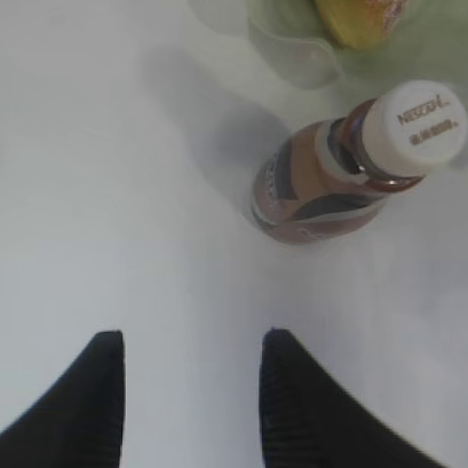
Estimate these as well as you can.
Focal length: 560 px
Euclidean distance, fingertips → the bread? 274 millimetres
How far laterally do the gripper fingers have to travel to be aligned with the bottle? 60 millimetres right
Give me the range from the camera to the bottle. 249 millimetres
